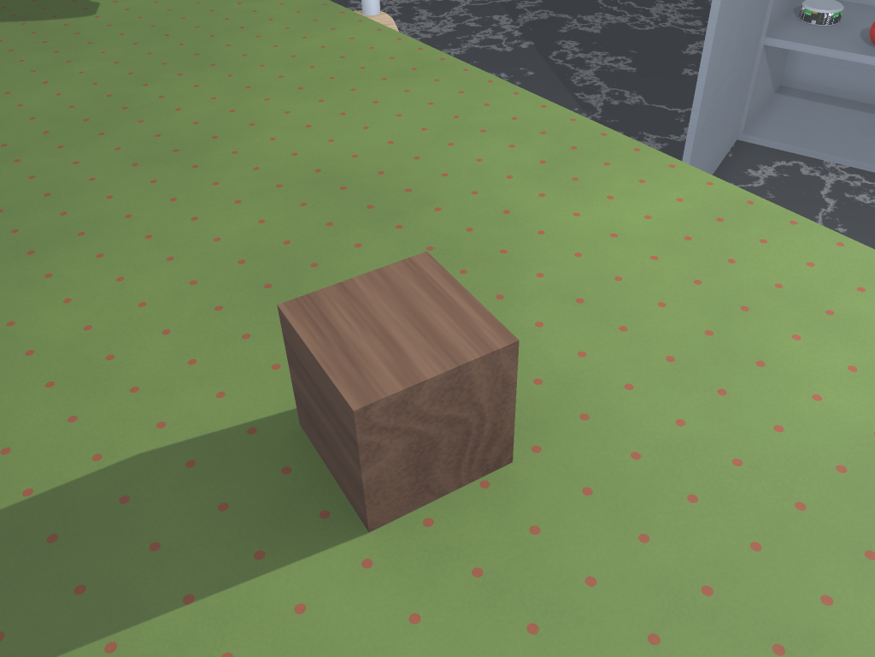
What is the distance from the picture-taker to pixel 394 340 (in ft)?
0.568

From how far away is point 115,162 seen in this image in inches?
12.38

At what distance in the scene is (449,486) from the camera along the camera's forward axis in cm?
18.9

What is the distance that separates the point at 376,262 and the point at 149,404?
0.272 ft

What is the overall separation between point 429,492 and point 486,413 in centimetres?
2.3

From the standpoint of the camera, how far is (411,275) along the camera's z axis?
0.624 feet

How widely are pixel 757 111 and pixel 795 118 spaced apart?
0.088m

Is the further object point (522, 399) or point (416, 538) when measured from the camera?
point (522, 399)

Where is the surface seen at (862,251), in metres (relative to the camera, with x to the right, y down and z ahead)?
(0.134, -0.024, 0.259)

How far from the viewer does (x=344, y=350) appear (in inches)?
6.73

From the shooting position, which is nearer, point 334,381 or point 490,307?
point 334,381

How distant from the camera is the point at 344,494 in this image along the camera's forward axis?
0.190 metres

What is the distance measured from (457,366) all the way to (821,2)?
1959 millimetres

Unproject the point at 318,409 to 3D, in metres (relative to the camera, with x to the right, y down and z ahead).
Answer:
(-0.027, 0.018, 0.184)

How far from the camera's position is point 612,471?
0.636 feet

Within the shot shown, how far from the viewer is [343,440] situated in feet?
0.568

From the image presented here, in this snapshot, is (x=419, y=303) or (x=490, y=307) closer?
(x=419, y=303)

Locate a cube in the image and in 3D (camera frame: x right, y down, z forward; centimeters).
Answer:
[402, 385], at (-0.7, 1.1, 16.3)
